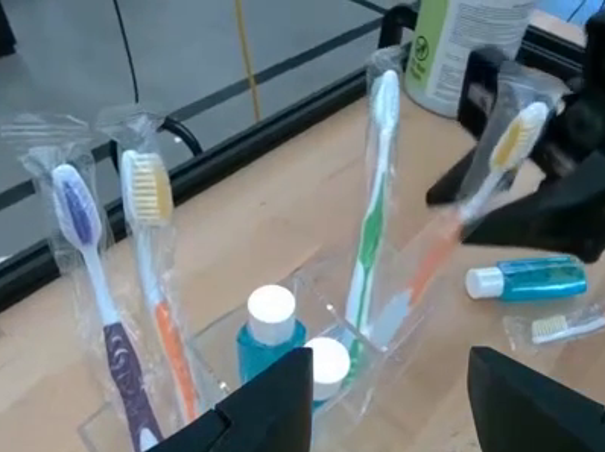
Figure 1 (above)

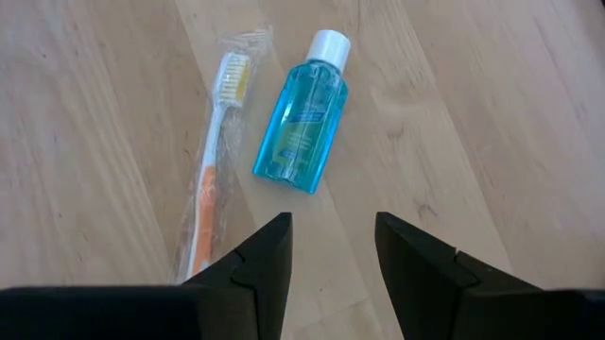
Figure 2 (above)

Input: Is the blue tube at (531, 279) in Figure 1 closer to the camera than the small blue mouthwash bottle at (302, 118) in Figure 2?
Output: nope
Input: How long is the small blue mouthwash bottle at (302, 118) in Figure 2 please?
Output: 9.0cm
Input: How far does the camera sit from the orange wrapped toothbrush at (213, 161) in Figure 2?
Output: 16.7cm
